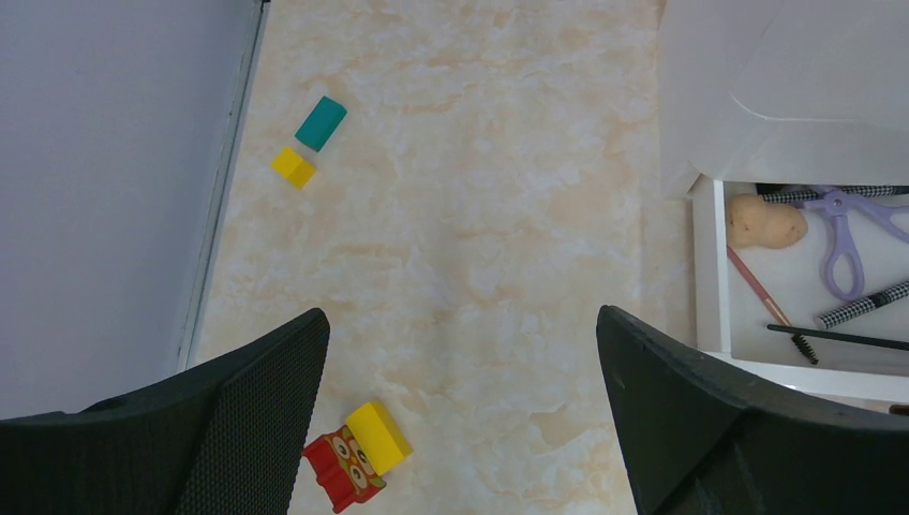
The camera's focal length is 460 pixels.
1. For the blue block at x=316, y=129, the stationary target, which direction must the drawer at x=857, y=359 be moved horizontally in the image?
left
2. Ignoring left and right, is the blue block at x=316, y=129 up or down from the drawer at x=857, y=359 in the picture?
up
